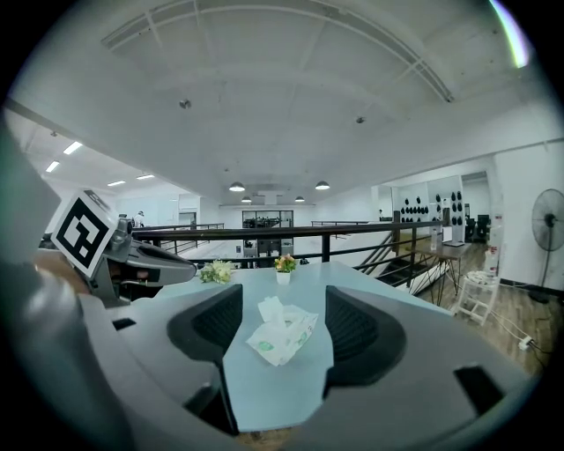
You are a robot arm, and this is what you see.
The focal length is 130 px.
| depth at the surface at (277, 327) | 28cm |
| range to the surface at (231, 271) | 77cm |
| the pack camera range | 26cm |
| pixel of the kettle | kettle not found |
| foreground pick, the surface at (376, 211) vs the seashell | no seashell in this image |
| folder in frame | no |
